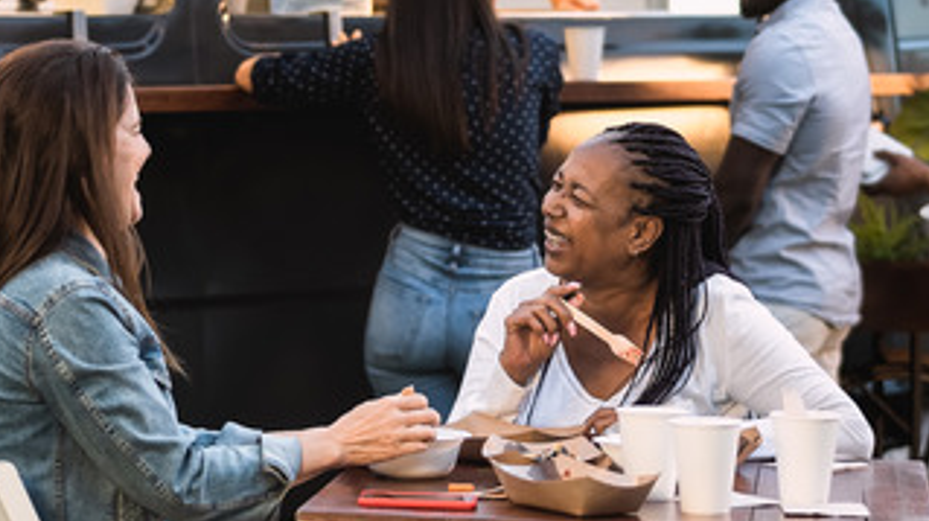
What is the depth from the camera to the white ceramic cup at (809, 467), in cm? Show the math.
Edges: (803, 408), (803, 514)
True span across the view ≈ 14.6 cm
Apparent span = 514 − 408 = 106 px
Focal length ≈ 2720 px
Distance = focal length × true span / apparent span = 2720 × 14.6 / 106 = 374.6 cm
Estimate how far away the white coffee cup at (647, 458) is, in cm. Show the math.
Edges: (654, 406), (654, 501)
True span across the view ≈ 13.4 cm
Apparent span = 501 − 406 = 95 px
Distance = focal length × true span / apparent span = 2720 × 13.4 / 95 = 383.7 cm
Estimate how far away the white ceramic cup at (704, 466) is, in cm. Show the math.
Edges: (707, 416), (707, 517)
True span across the view ≈ 13.7 cm
Apparent span = 517 − 416 = 101 px
Distance = focal length × true span / apparent span = 2720 × 13.7 / 101 = 369.0 cm
